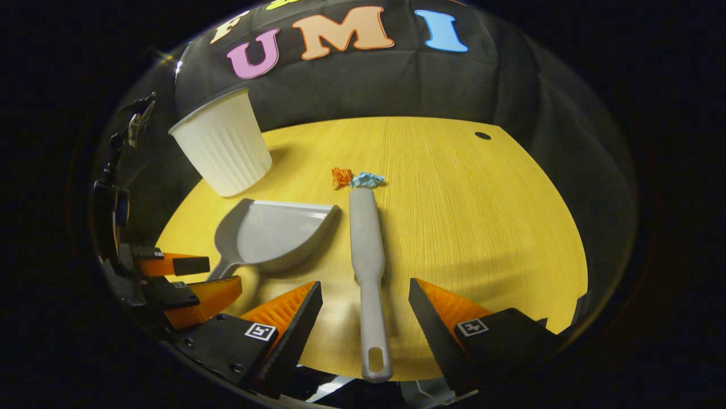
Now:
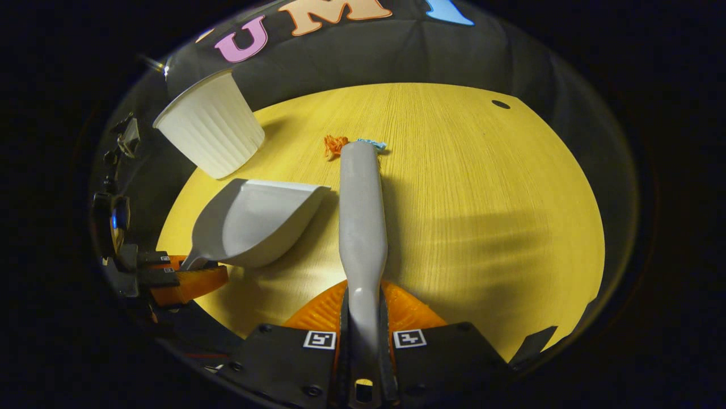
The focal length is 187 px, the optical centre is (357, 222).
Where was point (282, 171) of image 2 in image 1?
[292, 195]
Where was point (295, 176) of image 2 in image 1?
[306, 200]
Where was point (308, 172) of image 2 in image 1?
[317, 197]
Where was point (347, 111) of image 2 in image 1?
[348, 144]
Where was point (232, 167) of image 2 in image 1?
[241, 187]
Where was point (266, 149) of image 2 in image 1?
[274, 174]
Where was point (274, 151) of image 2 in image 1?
[283, 177]
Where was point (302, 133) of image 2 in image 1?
[308, 162]
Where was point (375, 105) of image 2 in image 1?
[372, 140]
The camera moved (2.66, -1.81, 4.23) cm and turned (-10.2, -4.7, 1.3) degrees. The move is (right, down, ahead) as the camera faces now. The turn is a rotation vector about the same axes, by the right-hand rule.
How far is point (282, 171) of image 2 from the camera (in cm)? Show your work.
In image 1: (292, 195)
Lens distortion: too large to triangulate
Depth ≈ 27.1 cm
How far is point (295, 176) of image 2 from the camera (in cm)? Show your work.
In image 1: (306, 200)
Lens distortion: too large to triangulate
Depth ≈ 25.8 cm
